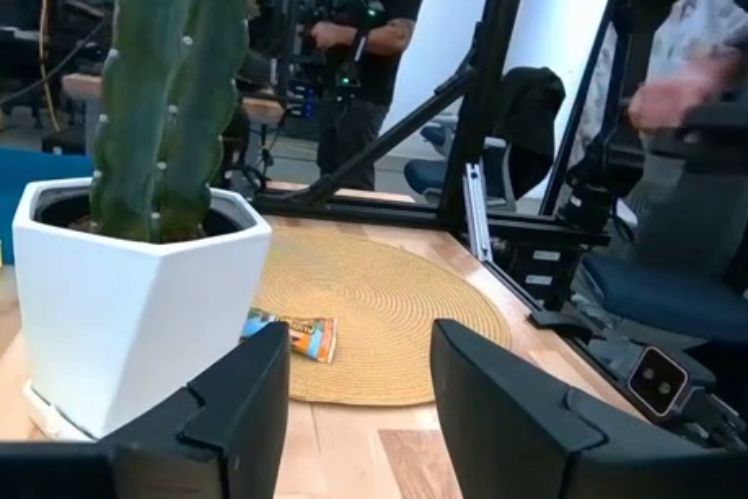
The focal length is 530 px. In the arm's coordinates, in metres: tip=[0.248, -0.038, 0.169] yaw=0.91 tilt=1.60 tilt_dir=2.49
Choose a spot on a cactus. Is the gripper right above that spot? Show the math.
Cactus: pixel (180, 22)
Spot straight below the gripper: below the image
Offset right in the image ~ -0.087 m
Offset up in the image ~ 0.172 m
Image right, in the arm's axes = (cos(yaw), sin(yaw)) = (cos(0.91), sin(0.91)) = (0.614, 0.790)
Image up, in the arm's axes = (-sin(yaw), cos(yaw)) = (-0.790, 0.614)
Move = offset right * image right + offset up * image up = -0.087 * (0.614, 0.790) + 0.172 * (-0.790, 0.614) = (-0.189, 0.037) m
Goal = tip + move = (0.248, -0.038) + (-0.189, 0.037) = (0.059, -0.001) m
Distance to move = sqrt((-0.189)**2 + 0.037**2) = 0.193 m
Lined up (within 0.02 m)? 0.193 >= 0.02, so no
